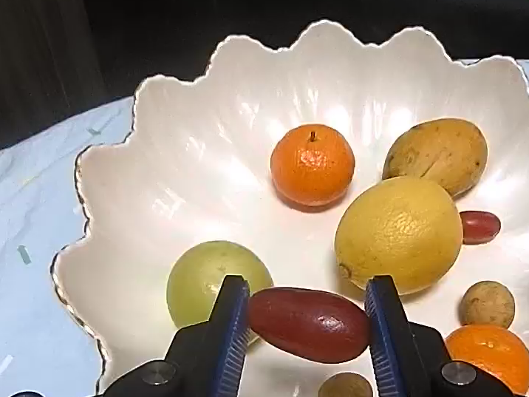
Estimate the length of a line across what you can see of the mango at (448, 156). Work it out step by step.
Real size ≈ 5.7 cm
Edges: (394, 141), (486, 167)
Size in pixels = √((486 - 394)² + (167 - 141)²) = 96 px
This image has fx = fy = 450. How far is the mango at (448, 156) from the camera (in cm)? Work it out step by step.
Distance from the camera = focal length × real size / size in pixels = 450 × 5.7 / 96 = 26.7 cm
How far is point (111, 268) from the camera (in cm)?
18.0
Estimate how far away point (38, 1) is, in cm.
48.2
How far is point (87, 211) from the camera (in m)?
0.185
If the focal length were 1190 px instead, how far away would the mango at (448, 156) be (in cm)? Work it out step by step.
Distance from the camera = focal length × real size / size in pixels = 1190 × 5.7 / 96 = 70.7 cm
